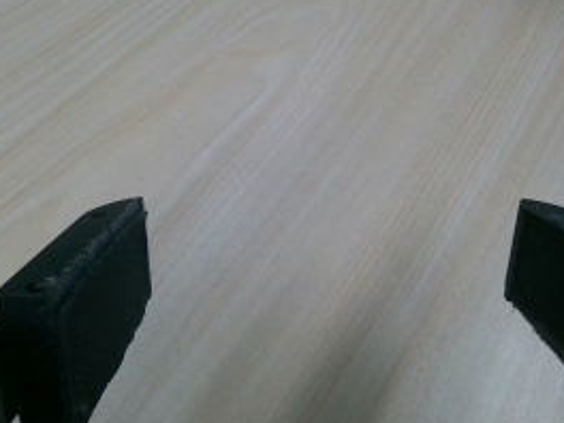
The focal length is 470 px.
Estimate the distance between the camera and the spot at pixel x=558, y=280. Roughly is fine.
Around 81 millimeters

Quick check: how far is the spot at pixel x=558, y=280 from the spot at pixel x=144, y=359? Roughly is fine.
Around 110 millimeters

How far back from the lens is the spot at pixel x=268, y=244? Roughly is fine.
Around 155 millimeters

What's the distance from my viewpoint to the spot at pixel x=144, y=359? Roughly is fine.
Around 137 millimeters

